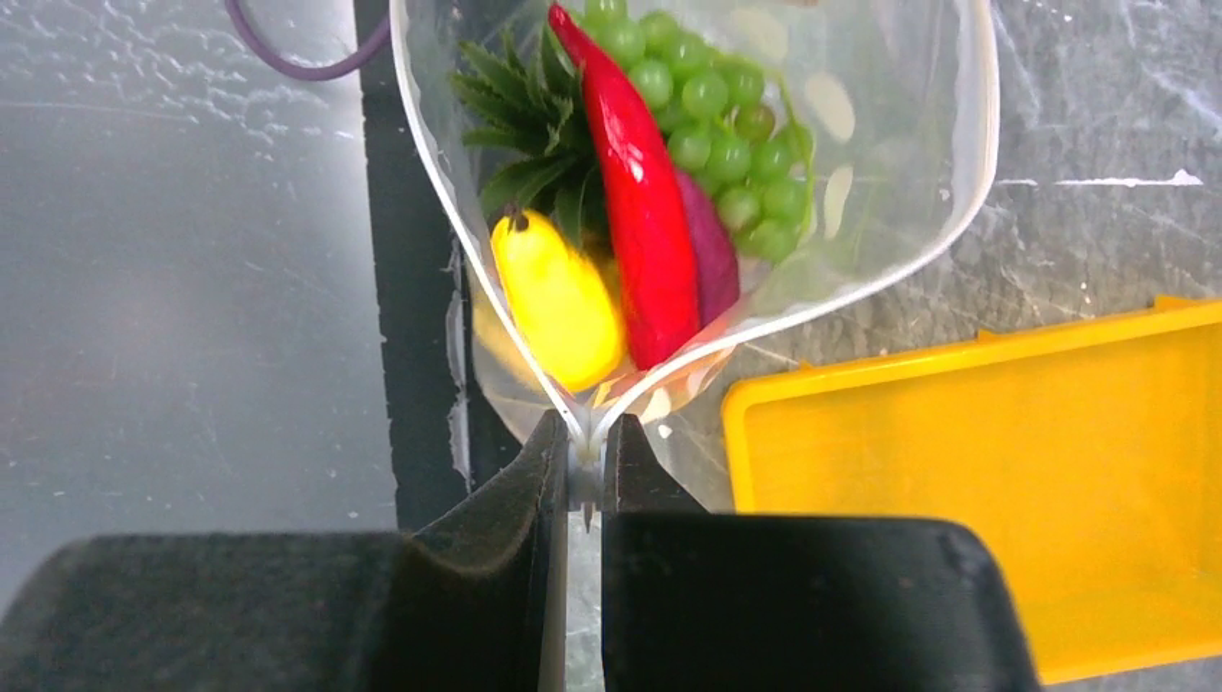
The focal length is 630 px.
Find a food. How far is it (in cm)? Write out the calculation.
Location: (562, 303)
Opposite edges: (513, 209), (600, 381)
Size in pixels = √((600 - 513)² + (381 - 209)²) = 193 px
Physical size ≈ 7.6 cm
Distance from the camera = focal length · physical size / size in pixels = 630 · 7.6 / 193 = 24.8 cm
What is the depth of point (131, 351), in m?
0.410
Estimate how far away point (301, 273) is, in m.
0.403
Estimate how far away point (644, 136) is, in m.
0.228
